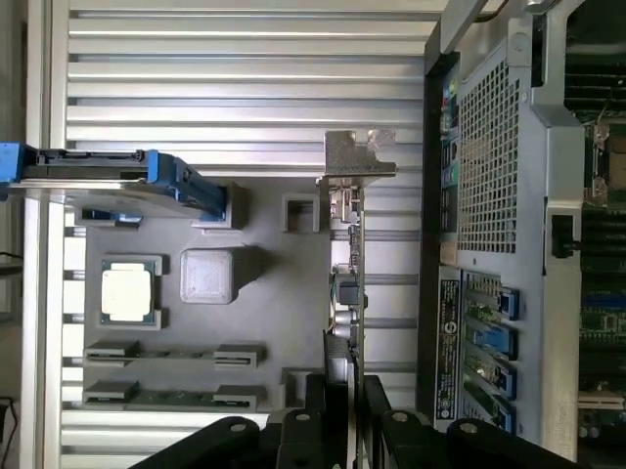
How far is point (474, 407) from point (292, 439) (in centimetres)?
26.5

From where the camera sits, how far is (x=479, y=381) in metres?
0.291

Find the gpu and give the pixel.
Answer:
[349, 284]

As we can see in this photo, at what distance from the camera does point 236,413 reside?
1.069 feet

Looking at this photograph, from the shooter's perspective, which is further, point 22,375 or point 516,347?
point 22,375

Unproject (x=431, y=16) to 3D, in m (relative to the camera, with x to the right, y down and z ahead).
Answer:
(0.109, -0.203, 0.347)

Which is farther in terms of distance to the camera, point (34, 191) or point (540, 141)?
point (34, 191)

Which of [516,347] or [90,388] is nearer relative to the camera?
[516,347]

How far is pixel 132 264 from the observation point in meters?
0.329

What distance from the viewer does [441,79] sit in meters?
0.323

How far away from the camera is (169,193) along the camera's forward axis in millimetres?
212

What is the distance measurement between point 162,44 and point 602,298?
448 mm

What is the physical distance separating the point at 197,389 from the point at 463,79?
13.11 inches

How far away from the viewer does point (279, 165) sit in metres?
0.348

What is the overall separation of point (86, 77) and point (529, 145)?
14.64 inches

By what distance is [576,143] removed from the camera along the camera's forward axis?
6.77 inches

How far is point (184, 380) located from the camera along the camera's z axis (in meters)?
0.337

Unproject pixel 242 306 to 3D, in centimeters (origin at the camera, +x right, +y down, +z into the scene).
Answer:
(-6.2, 5.9, 34.0)
